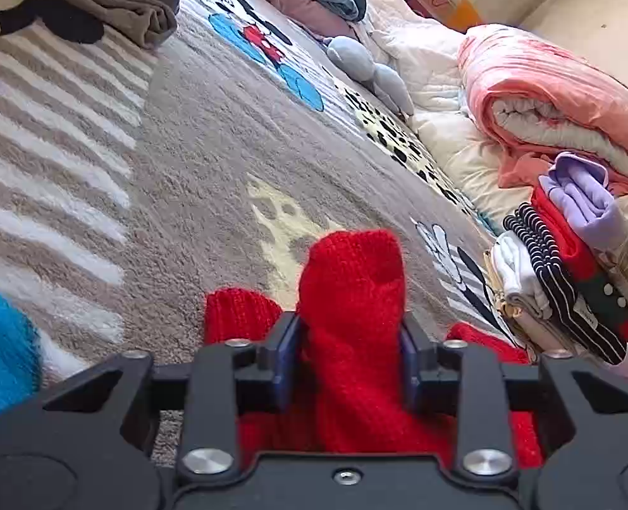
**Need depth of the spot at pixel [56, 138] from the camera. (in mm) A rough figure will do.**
Roughly 174 millimeters

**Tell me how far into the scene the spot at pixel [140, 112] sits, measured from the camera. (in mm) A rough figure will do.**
Roughly 241 millimeters

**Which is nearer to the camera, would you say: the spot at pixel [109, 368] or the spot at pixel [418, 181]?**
The spot at pixel [109, 368]

